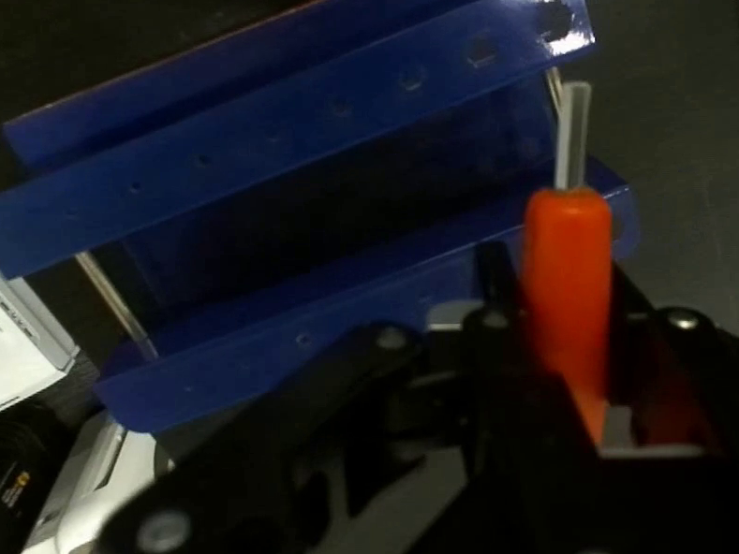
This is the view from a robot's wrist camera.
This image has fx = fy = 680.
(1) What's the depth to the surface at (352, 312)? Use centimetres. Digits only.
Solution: 25.6
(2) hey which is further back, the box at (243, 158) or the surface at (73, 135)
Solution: surface at (73, 135)
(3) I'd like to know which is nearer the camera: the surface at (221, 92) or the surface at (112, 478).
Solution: surface at (221, 92)
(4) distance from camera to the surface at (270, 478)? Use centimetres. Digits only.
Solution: 9.5
